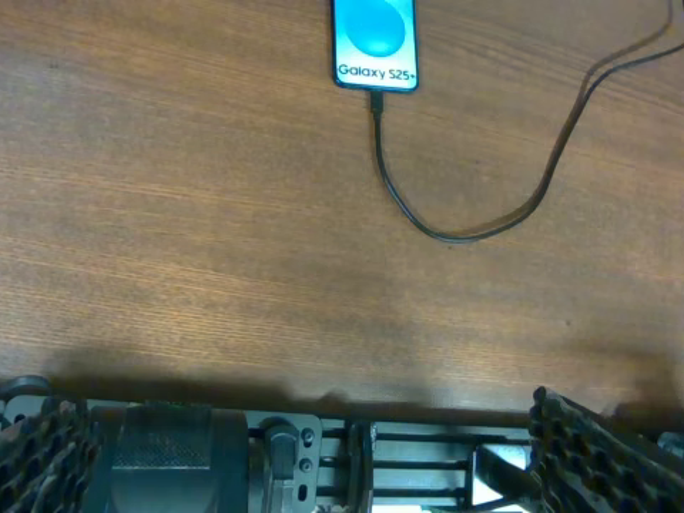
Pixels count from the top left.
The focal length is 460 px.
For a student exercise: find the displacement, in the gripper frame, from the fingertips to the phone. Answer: Right by 0.050 m, up by 0.079 m and forward by 0.375 m.
